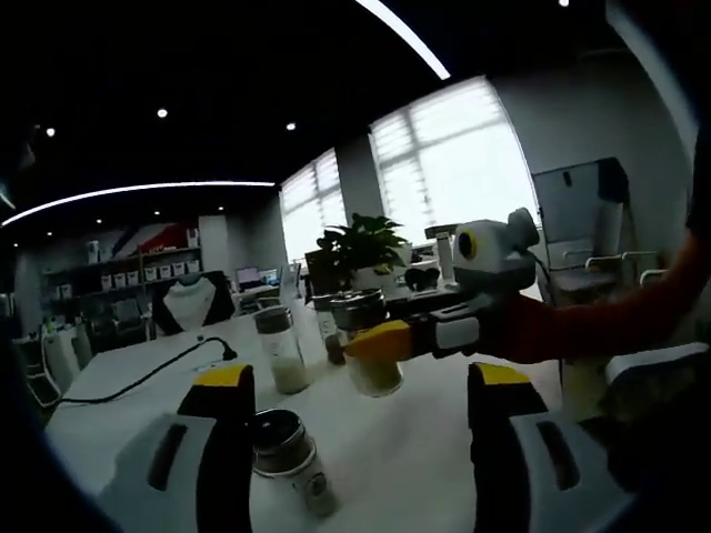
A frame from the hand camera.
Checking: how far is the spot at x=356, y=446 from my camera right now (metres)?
About 0.172 m

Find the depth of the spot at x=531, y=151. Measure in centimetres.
About 154.7 cm

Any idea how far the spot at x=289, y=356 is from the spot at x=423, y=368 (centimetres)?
About 19.2 cm

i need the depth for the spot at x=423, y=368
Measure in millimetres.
About 309 mm

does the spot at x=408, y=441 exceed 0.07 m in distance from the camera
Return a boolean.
True

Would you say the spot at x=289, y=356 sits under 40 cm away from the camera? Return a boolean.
True

